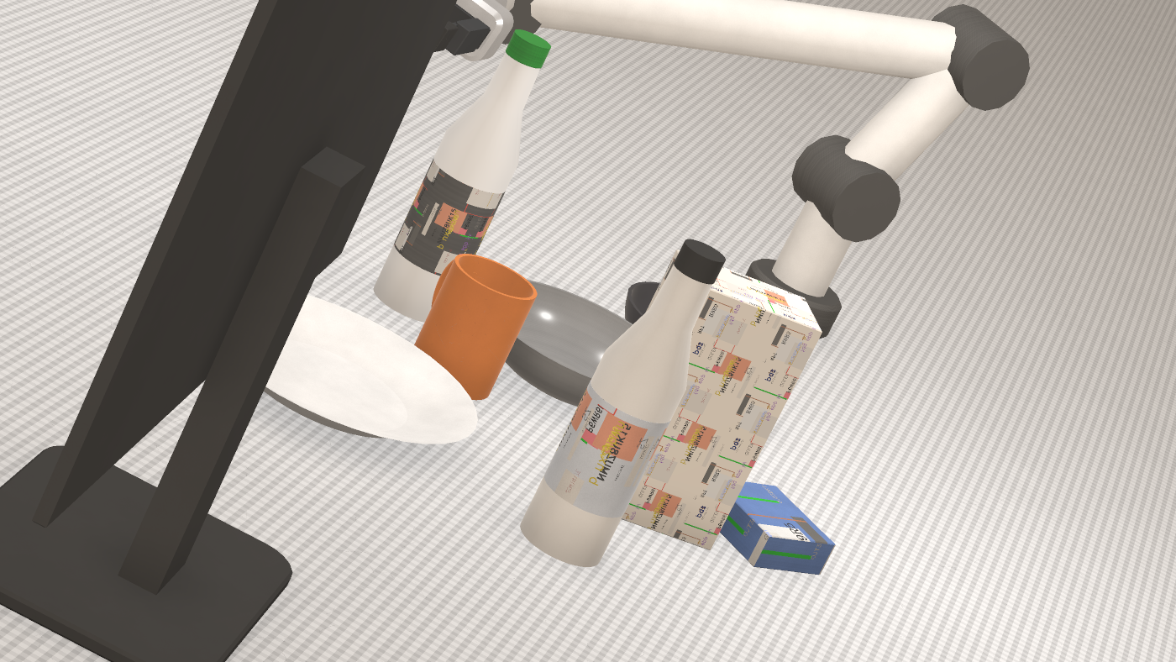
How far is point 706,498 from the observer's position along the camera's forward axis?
2.371 metres

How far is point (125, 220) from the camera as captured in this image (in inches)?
97.18

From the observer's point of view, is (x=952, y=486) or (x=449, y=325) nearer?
(x=449, y=325)

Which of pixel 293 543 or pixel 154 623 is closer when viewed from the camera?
pixel 154 623

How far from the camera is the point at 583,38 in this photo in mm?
3539

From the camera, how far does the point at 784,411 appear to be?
2.736 meters

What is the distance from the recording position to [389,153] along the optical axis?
9.484 feet

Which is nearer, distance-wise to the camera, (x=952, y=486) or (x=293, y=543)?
(x=293, y=543)

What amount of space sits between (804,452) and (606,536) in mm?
439

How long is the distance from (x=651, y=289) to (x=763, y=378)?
15.52 inches

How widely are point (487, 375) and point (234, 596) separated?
51.4 cm

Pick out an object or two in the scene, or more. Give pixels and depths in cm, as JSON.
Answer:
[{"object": "bottle", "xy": [622, 418], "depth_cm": 221.9}]

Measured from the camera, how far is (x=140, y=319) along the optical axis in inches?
63.44

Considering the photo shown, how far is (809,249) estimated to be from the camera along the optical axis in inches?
114.91

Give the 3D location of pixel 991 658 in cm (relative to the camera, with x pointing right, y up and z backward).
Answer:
(29.4, -23.9, -244.2)

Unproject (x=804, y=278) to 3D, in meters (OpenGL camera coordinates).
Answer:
(0.189, 0.046, -2.926)

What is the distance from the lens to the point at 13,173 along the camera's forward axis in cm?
245.5
